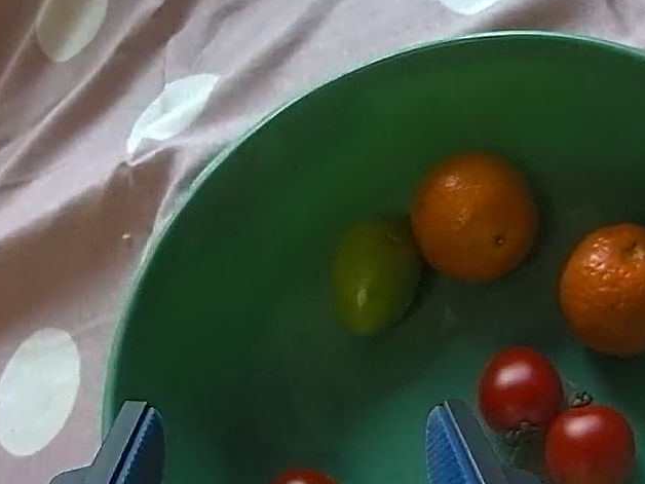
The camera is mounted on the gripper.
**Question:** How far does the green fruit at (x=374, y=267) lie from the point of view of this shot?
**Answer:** Approx. 22.6 cm

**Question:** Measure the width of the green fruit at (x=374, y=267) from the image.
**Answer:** Approx. 3.2 cm

